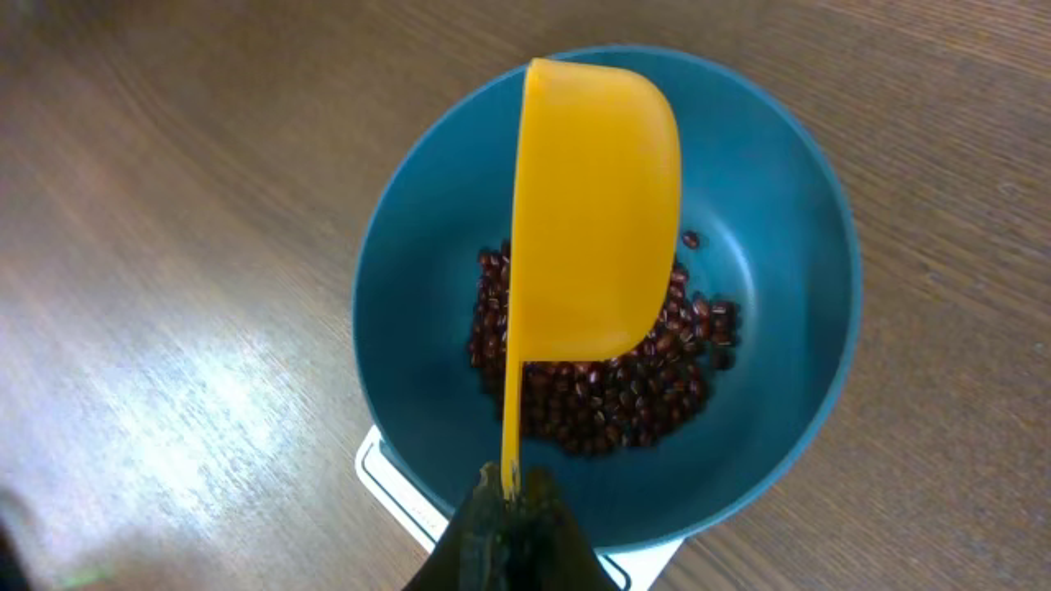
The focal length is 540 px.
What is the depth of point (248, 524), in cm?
32.1
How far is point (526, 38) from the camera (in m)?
0.329
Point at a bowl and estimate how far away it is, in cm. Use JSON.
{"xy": [775, 261], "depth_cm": 19.0}
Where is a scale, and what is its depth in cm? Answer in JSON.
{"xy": [633, 567], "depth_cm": 22.2}
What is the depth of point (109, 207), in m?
0.439
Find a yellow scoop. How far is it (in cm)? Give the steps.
Location: (596, 174)
Edges: (511, 277), (665, 288)
Size in pixels = sqrt((665 - 511)^2 + (288 - 277)^2) = 154 px
Real size ≈ 3.1 cm
Distance = focal length * real size / size in pixels = 540 * 3.1 / 154 = 10.9 cm
